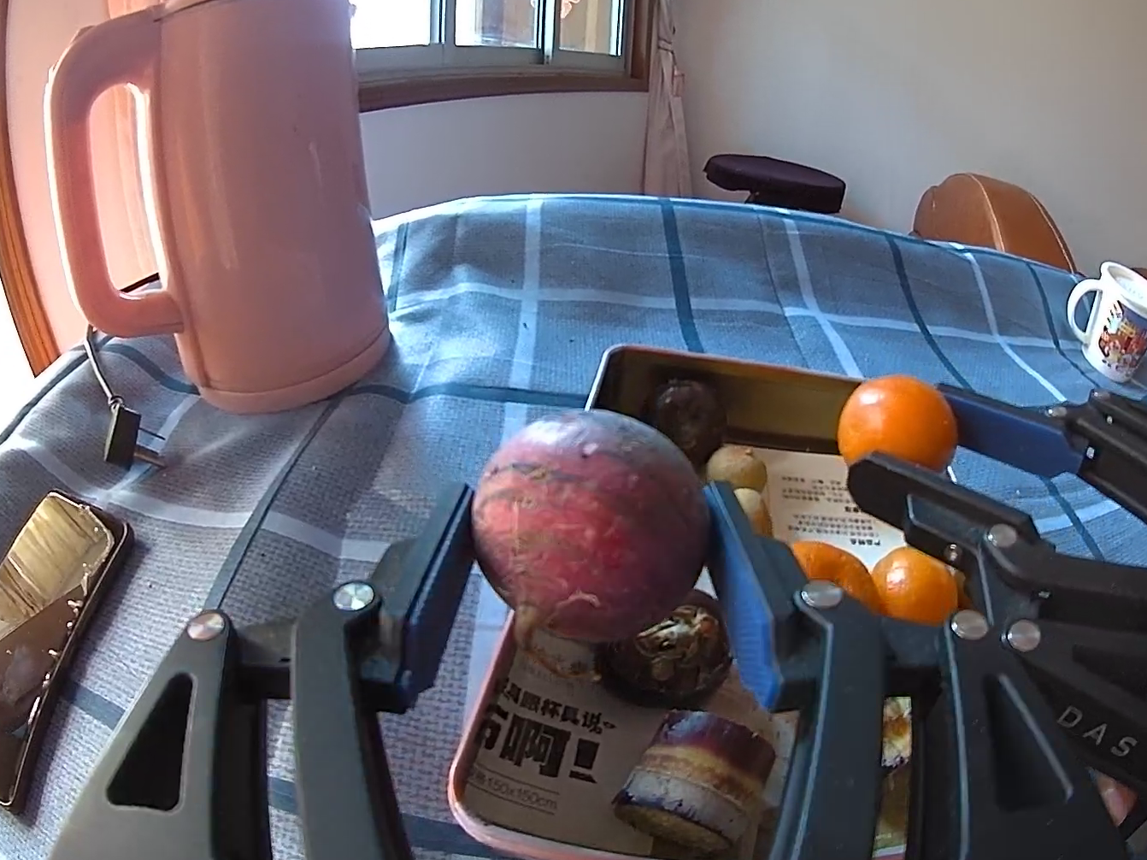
- In the actual world, the round red-purple fruit @ (591, 511) is how far from the pink kettle @ (253, 164)? Report lengths in mm. Tell me briefly.
- roughly 236 millimetres
- What would you say the width of the round red-purple fruit @ (591, 511) is? Report lengths in mm. Tell me briefly.
- Somewhere near 48 millimetres.
- Is the round red-purple fruit @ (591, 511) or the pink kettle @ (253, 164) the nearer one? Answer in a sentence.
- That's the round red-purple fruit.
